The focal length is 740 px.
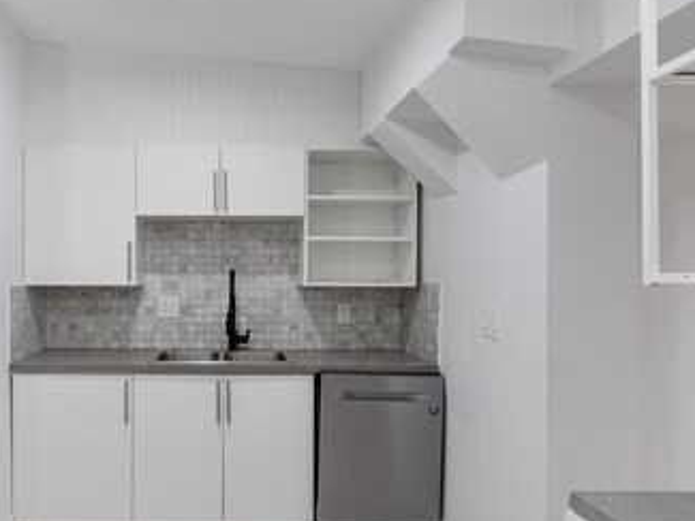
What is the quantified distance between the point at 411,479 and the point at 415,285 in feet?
3.25

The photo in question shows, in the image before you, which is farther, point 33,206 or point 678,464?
point 33,206

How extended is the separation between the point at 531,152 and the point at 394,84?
0.83 metres

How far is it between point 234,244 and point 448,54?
6.28 ft

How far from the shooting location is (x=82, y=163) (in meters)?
3.60

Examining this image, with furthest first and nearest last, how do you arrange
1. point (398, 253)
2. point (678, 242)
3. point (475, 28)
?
point (398, 253)
point (678, 242)
point (475, 28)

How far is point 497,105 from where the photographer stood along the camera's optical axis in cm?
251

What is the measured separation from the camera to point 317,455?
3.52 m

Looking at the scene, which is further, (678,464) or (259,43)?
(259,43)

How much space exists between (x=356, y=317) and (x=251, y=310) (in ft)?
1.92

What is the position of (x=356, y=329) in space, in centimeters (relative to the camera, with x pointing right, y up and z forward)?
(3, -39, 417)

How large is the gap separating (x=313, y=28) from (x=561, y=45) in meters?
1.27

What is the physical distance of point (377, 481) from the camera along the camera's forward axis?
352cm

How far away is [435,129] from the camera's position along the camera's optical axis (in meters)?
3.41

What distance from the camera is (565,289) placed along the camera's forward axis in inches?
98.1

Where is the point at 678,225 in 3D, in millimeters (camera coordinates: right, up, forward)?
(1138, 119, 2848)

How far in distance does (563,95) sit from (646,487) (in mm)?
1303

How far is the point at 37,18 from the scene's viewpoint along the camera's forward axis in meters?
3.20

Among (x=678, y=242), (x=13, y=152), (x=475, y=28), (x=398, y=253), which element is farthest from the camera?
(x=398, y=253)

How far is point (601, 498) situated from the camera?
1556mm

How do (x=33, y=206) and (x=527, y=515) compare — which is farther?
(x=33, y=206)

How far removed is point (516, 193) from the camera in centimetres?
277

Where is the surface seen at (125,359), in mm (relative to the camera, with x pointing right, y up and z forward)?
(-1088, -488, 3487)
